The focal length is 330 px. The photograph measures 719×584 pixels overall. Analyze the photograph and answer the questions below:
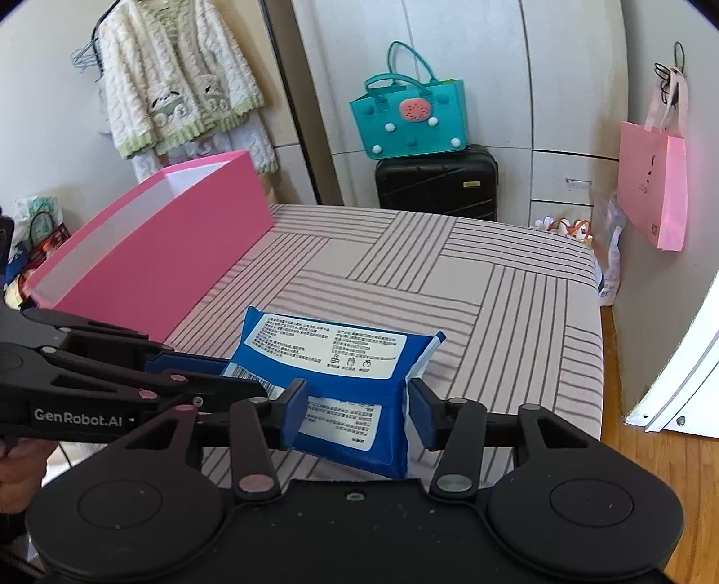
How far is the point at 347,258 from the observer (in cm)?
33.7

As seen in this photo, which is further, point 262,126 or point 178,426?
point 262,126

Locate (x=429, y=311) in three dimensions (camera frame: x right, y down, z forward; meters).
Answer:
(0.060, -0.001, 0.263)

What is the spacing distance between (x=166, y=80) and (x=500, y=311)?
1.141 m

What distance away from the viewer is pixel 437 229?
346 mm

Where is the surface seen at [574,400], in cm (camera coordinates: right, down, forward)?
(14.2, 5.7, 17.8)

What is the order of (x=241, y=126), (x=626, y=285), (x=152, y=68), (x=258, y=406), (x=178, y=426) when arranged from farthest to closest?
(x=241, y=126) → (x=626, y=285) → (x=152, y=68) → (x=258, y=406) → (x=178, y=426)

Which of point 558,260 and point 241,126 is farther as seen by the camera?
point 241,126

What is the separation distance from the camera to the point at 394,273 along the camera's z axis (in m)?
0.305

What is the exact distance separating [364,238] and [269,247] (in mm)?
115

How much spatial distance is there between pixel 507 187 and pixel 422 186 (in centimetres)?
36.5

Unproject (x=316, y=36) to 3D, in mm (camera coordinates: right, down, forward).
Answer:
(-122, -889, 800)

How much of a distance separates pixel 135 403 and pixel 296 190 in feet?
4.718

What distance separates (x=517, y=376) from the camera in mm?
202

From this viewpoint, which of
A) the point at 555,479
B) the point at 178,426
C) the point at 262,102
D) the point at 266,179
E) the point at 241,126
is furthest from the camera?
the point at 266,179

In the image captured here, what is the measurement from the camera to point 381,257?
1.071 feet

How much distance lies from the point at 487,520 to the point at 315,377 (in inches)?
4.68

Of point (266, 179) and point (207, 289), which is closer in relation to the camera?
point (207, 289)

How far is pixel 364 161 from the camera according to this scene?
1.101m

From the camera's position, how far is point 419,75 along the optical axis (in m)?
0.827

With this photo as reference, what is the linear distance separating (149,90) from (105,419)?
112.3cm

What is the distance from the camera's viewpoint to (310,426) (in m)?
0.142

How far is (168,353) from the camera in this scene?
6.38 inches
